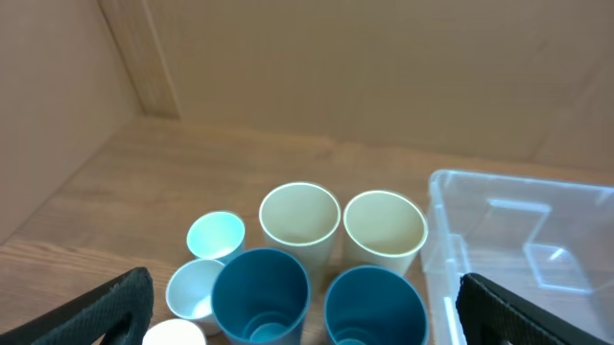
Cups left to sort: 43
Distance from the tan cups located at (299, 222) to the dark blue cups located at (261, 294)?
0.108 metres
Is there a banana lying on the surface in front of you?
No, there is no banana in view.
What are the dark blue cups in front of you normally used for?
They are normally used for holding drinks.
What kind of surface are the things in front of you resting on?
A brown, wood-look surface
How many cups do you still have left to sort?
43 cups
